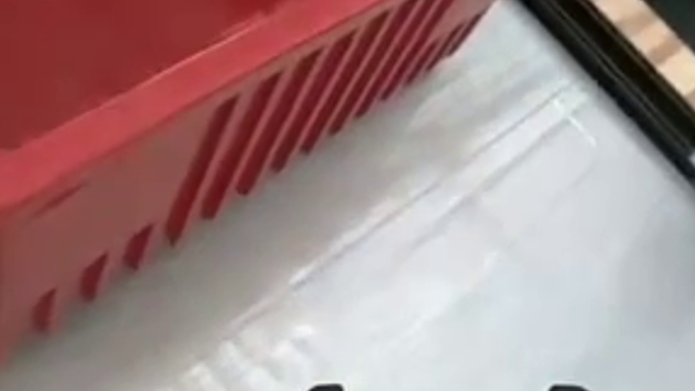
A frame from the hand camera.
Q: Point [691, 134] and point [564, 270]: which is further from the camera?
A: Point [691, 134].
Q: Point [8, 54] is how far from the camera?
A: About 53.0 centimetres.
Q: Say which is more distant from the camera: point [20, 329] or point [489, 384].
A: Point [489, 384].
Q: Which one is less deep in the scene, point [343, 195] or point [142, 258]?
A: Point [142, 258].
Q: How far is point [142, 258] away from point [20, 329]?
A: About 8.0 centimetres.
